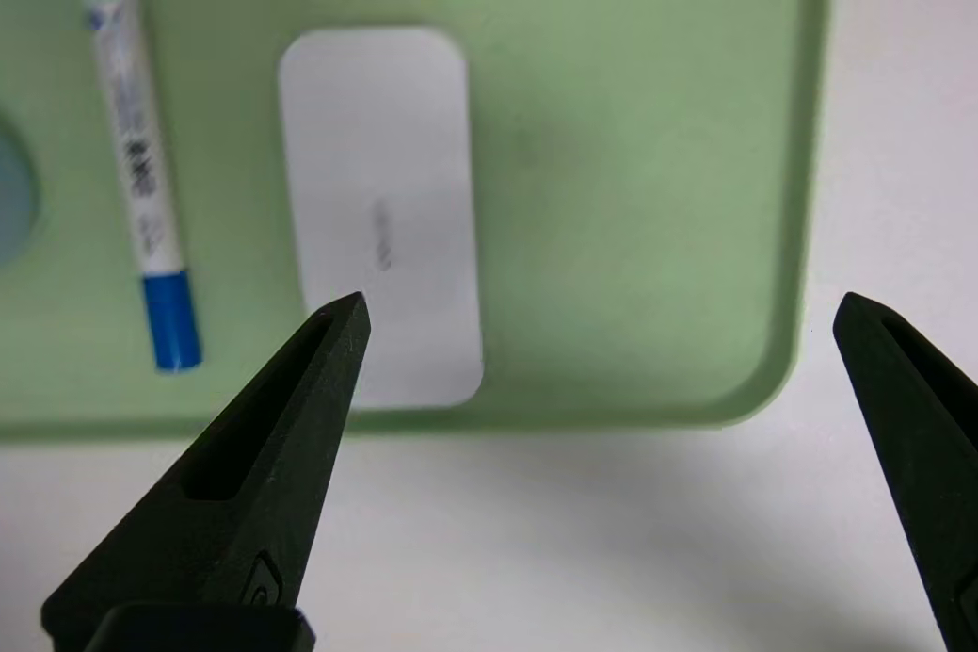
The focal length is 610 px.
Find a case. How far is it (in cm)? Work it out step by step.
Location: (380, 169)
Endpoints: (292, 223), (474, 213)
Apparent span = sqrt((474 - 292)^2 + (223 - 213)^2) = 182 px
Actual span: about 6.1 cm
Depth = focal length * actual span / apparent span = 610 * 6.1 / 182 = 20.4 cm
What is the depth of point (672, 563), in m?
0.285
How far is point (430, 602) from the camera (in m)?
0.287
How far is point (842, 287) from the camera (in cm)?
25.0
